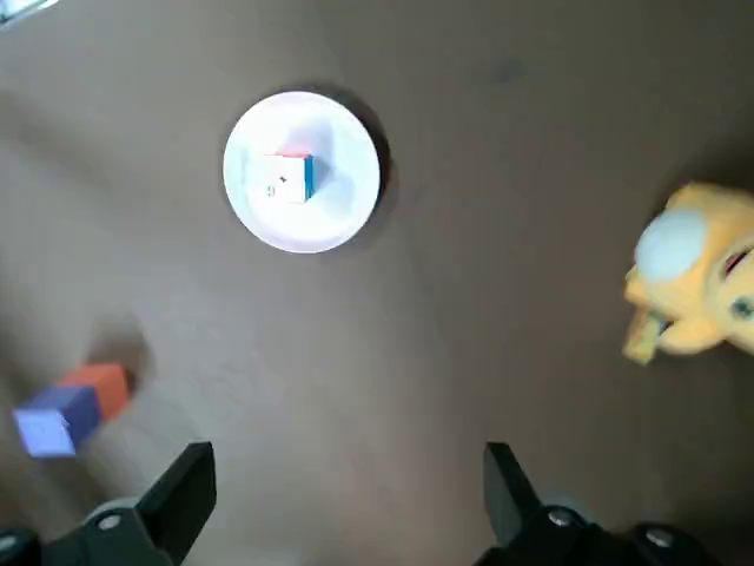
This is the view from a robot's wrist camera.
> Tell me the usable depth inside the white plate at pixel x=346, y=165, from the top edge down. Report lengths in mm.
11 millimeters
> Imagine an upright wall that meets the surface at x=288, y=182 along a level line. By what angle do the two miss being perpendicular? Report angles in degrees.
5 deg
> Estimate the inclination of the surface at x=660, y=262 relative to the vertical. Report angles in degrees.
14 deg
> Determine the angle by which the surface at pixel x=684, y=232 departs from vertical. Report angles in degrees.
16 deg
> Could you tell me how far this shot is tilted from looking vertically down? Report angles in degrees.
18 deg
